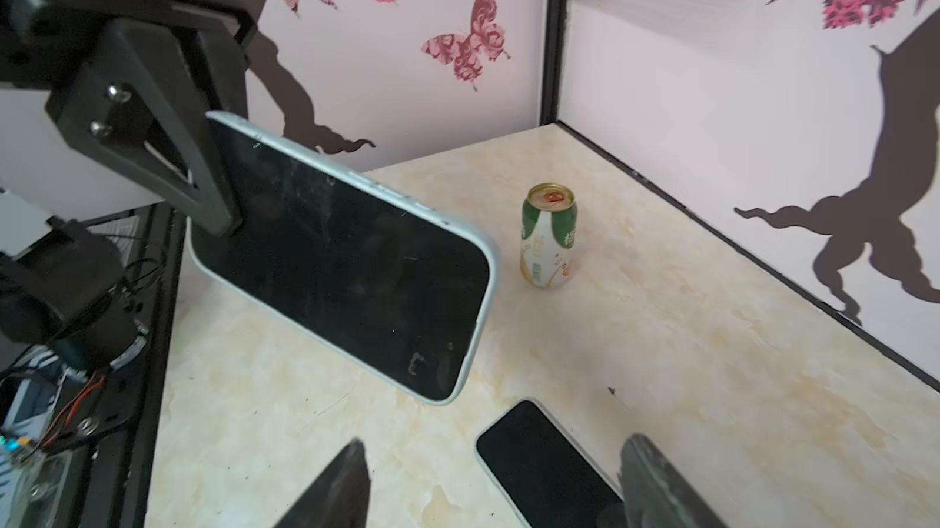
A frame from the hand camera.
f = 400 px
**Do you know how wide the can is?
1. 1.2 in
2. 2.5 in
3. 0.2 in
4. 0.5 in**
2

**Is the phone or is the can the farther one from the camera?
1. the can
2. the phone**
1

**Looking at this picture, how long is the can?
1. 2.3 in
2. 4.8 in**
2

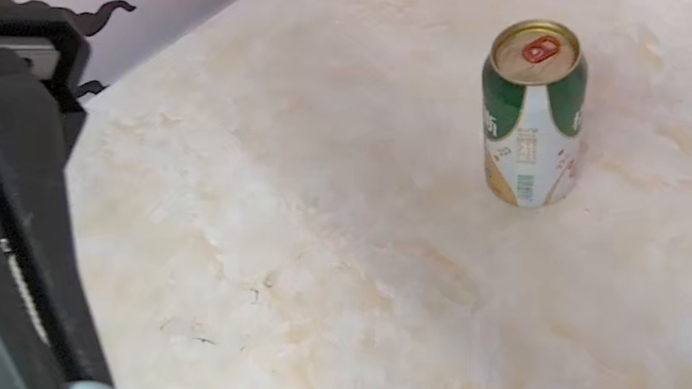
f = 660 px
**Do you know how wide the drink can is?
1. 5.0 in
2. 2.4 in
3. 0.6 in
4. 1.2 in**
2

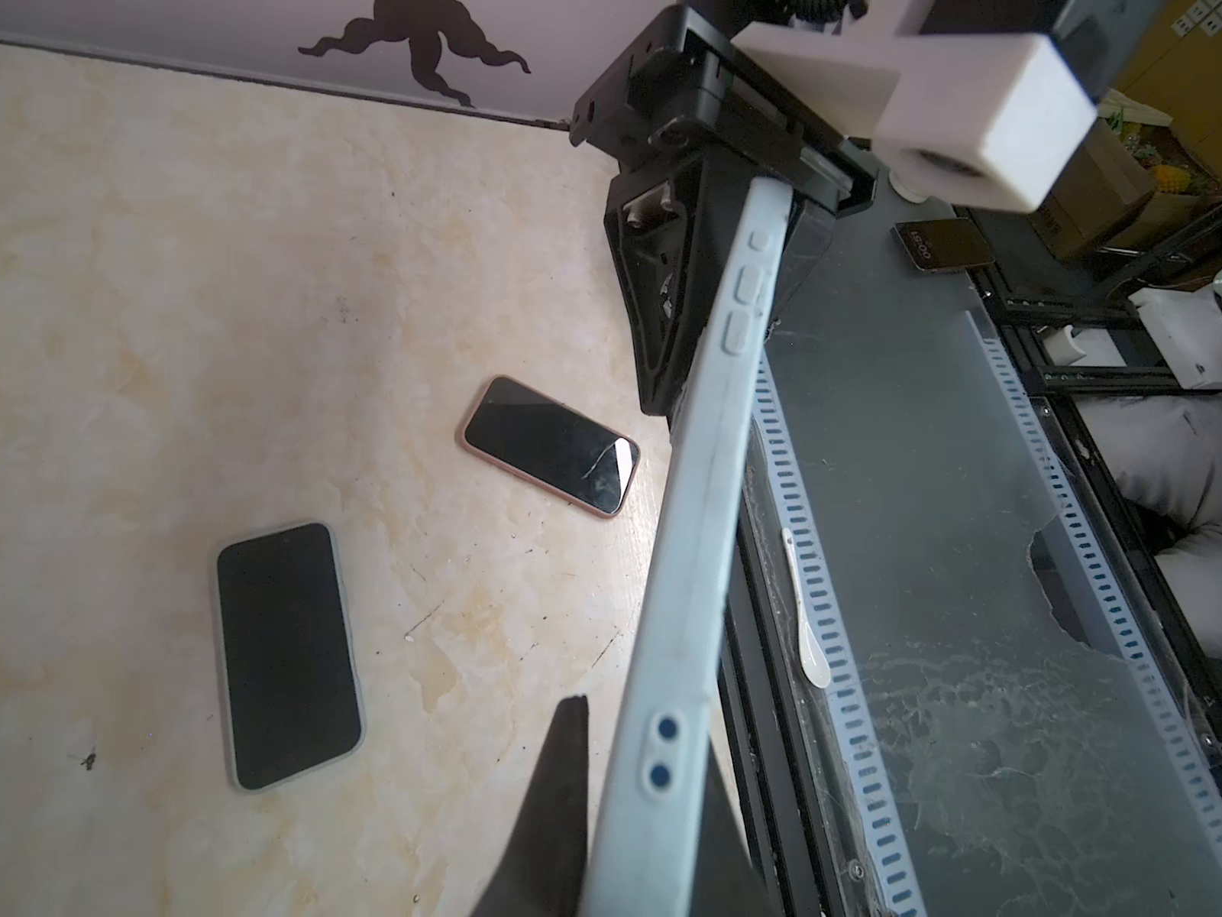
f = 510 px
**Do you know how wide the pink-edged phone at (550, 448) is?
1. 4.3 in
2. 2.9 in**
2

